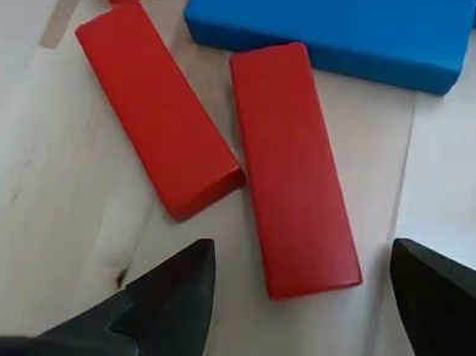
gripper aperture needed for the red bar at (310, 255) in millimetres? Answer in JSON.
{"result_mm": 24}
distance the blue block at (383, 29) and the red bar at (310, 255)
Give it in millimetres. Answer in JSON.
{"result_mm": 74}
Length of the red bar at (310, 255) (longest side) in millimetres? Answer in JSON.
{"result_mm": 75}
